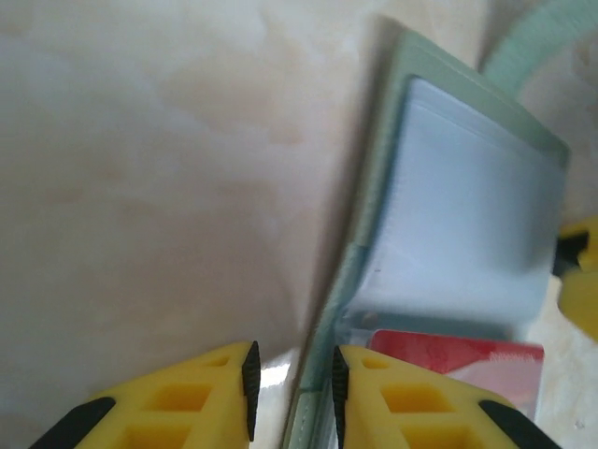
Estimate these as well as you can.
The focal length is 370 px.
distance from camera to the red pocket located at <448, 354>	11.1 cm
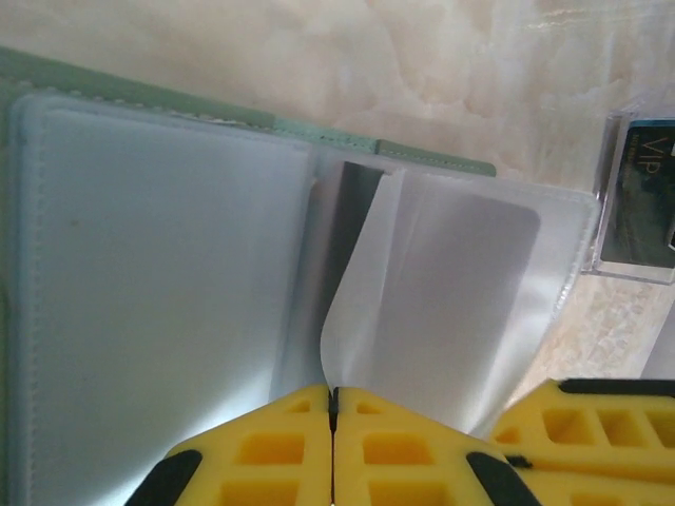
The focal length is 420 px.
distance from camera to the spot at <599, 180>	24.3 cm
